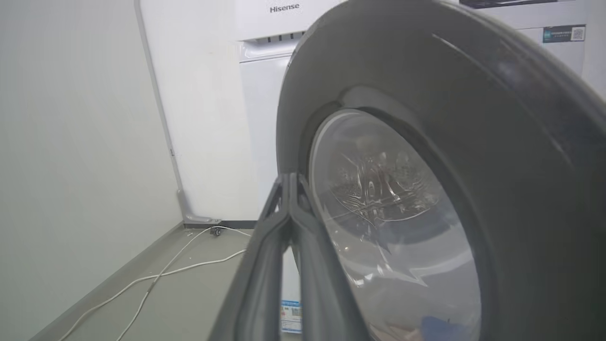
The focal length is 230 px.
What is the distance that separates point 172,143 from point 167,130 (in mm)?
67

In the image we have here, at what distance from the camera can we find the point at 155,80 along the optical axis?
3.619 feet

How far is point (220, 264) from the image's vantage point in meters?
1.003

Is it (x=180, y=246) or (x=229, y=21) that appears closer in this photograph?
(x=229, y=21)

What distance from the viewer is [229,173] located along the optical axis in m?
1.186

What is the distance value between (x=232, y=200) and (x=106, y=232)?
535 millimetres

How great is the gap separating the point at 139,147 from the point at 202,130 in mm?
278

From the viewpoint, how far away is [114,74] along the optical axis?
2.925ft

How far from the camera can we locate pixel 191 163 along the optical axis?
3.956 feet

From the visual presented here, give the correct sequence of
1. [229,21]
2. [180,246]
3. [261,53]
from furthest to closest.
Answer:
1. [180,246]
2. [229,21]
3. [261,53]

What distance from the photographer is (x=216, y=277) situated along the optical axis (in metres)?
0.930

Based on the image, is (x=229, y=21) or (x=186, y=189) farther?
(x=186, y=189)

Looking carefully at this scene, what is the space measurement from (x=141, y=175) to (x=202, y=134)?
32.5cm

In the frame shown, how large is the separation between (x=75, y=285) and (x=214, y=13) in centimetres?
115.3

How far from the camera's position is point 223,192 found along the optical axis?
122.6 centimetres

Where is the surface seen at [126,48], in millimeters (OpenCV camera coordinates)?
(-741, -488, 946)

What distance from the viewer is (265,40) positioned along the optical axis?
0.439m

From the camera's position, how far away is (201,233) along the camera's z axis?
126.1 cm

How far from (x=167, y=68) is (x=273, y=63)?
900mm

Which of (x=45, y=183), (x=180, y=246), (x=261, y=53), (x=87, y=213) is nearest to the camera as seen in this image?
(x=261, y=53)

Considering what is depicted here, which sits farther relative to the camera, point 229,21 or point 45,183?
point 229,21

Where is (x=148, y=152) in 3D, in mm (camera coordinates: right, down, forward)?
(-707, -49, 1057)

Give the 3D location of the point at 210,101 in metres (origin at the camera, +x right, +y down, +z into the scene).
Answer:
(-0.433, -0.296, 1.092)
